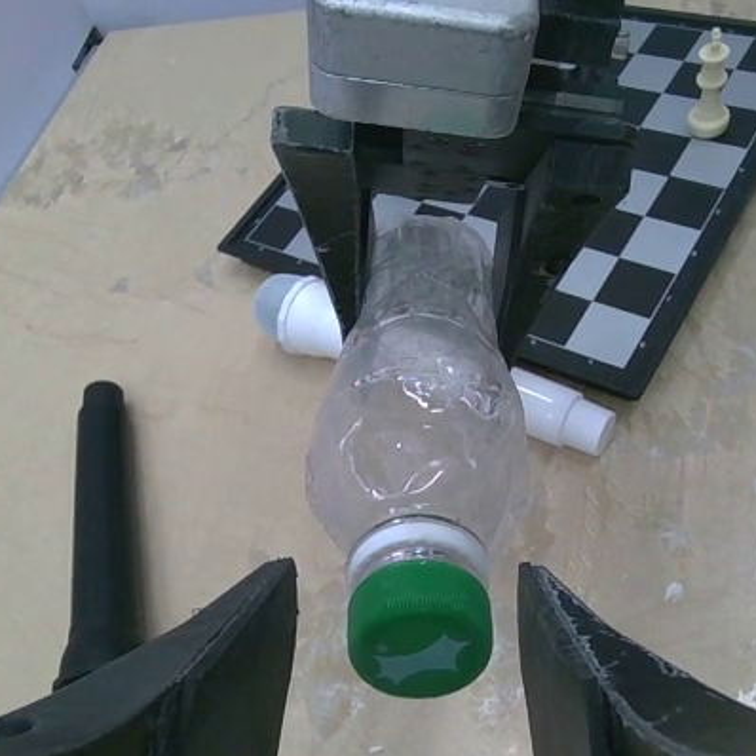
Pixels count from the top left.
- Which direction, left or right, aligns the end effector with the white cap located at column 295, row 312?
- left
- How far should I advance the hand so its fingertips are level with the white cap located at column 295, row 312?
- 28.1 centimeters
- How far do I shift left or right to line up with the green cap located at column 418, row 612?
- right by 0.3 centimeters
